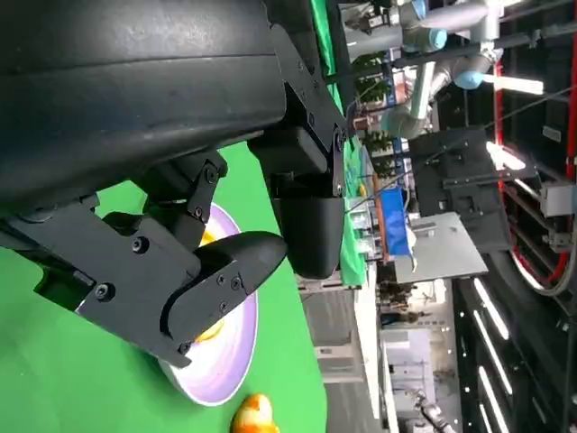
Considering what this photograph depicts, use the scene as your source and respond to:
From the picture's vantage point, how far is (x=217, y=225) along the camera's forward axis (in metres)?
0.41

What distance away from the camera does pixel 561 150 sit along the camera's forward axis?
487.8cm

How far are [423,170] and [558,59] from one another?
3.99 metres

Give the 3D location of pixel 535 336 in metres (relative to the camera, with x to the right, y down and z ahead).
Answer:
(2.974, 1.467, 4.303)

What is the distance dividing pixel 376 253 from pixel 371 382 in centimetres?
55.6

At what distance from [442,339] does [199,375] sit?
603.4 centimetres

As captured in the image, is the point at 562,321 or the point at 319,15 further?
the point at 562,321

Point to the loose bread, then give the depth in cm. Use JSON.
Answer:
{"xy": [253, 416], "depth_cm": 40.4}

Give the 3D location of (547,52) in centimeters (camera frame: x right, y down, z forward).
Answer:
(363.0, -236.6, 500.8)

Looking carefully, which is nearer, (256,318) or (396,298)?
(256,318)

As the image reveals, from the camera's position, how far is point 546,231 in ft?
16.51

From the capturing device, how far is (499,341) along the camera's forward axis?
5116mm

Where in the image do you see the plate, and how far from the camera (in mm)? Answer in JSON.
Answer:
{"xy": [236, 362], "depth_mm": 395}

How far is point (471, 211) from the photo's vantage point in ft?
7.53

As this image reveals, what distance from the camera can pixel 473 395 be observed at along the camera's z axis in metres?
5.36

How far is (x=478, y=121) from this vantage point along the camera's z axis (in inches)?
251.58

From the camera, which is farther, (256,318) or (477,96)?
(477,96)

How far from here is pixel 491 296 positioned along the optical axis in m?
5.36

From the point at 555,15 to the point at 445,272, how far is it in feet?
17.53
